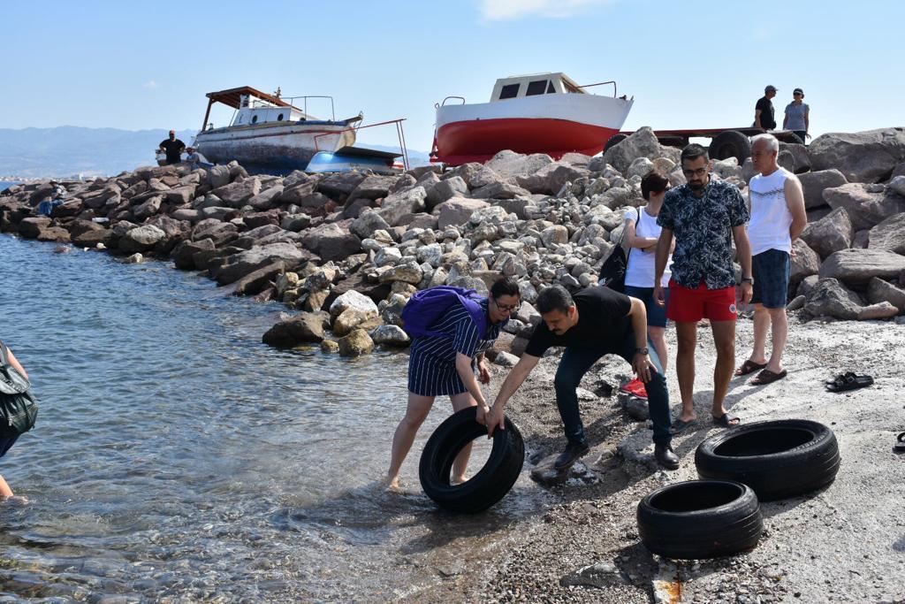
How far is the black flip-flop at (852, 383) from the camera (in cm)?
630.1
